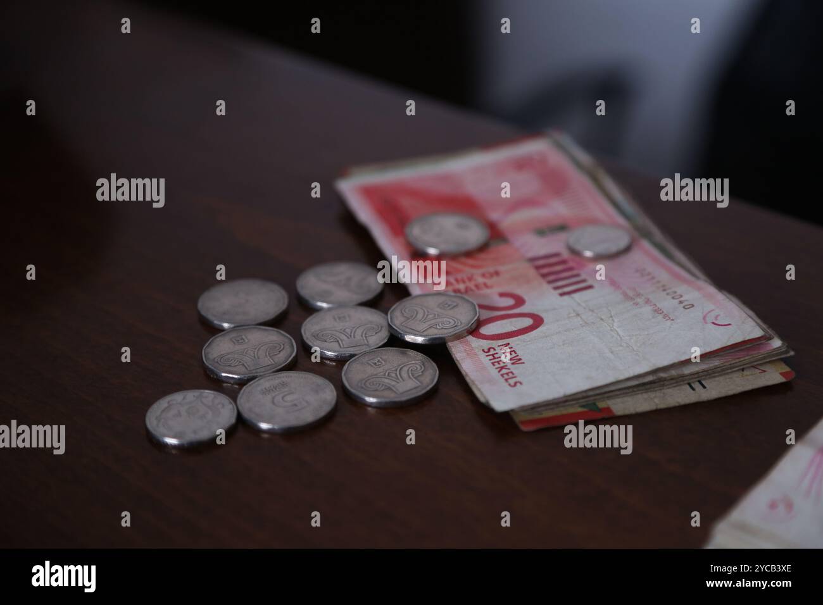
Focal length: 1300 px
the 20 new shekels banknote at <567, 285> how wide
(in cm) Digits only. 6.7
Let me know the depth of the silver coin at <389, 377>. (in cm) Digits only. 31.7
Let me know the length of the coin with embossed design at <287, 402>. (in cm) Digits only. 2.4
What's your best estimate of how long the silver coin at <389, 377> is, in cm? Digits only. 2.4
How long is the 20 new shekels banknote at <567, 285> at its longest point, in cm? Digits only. 12.5
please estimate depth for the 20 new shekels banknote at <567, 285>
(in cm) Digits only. 35.3
